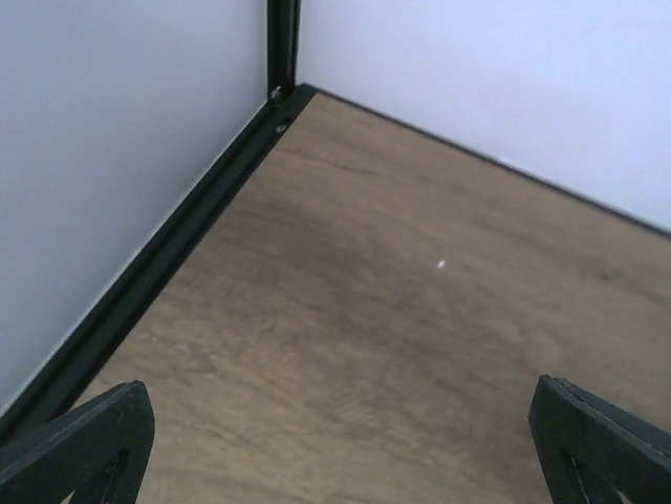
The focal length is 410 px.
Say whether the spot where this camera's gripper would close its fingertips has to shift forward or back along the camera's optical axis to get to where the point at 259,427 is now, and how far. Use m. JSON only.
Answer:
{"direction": "forward", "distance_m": 0.210}

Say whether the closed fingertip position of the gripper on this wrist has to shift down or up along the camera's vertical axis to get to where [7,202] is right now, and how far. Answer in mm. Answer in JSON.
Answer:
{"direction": "up", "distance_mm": 69}

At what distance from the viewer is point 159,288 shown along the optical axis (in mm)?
379

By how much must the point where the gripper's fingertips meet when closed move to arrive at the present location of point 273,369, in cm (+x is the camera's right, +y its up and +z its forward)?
(-5.4, -5.6, 23.4)

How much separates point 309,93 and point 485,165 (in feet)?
0.787

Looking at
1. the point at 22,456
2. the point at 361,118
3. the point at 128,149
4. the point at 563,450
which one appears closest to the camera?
the point at 22,456

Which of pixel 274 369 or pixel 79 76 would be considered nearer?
pixel 79 76

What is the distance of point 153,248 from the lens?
1.371ft

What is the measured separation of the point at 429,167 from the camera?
1.550 feet

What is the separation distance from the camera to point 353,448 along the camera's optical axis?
0.306 meters

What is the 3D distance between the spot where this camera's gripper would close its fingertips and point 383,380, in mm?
254

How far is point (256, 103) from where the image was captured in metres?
0.530

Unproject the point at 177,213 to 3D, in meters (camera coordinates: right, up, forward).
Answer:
(-0.176, 0.045, 0.445)

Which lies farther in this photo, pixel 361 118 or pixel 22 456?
pixel 361 118

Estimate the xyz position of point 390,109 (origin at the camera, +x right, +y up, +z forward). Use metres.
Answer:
(0.065, 0.187, 0.527)

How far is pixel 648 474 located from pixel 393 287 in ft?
1.061

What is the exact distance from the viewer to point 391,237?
1.356ft

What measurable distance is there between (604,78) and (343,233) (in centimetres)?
29.9

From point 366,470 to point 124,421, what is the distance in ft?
0.845

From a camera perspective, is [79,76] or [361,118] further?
[361,118]

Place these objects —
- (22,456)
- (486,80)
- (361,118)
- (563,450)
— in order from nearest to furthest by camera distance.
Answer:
(22,456) < (563,450) < (486,80) < (361,118)

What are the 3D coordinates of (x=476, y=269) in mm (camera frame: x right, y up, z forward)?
(136, -14, 407)

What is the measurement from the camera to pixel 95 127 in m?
0.303

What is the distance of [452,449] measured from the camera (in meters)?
0.316

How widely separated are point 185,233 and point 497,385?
328 mm

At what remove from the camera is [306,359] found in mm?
337

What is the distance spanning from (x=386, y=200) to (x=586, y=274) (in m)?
0.222
